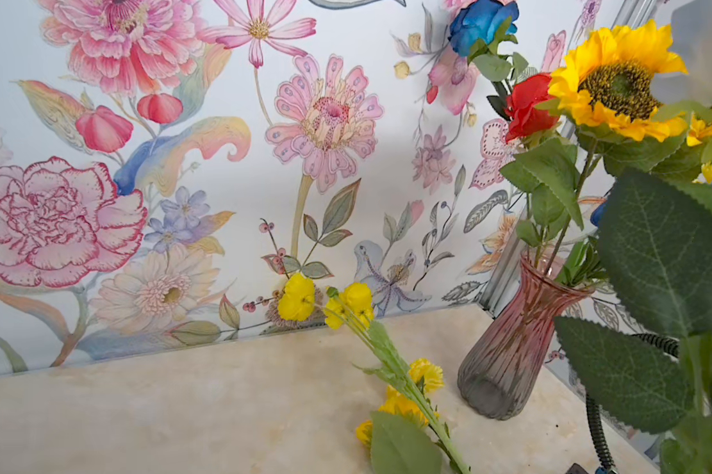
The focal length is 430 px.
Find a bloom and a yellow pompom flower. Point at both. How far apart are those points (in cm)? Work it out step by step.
Bloom: at (45, 225), depth ≈ 41.3 cm
Yellow pompom flower: at (297, 302), depth ≈ 62.4 cm
Offset in the image plane ≈ 22.1 cm
Depth offset = 62.4 - 41.3 = 21.1 cm
Straight-line distance = √(offset in the image plane² + depth offset²) = √(22.1² + 21.1²) = 30.6 cm
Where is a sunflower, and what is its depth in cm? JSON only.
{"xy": [600, 83], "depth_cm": 29.3}
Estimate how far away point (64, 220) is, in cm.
41.9
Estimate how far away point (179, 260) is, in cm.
50.6
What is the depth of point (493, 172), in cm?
73.1
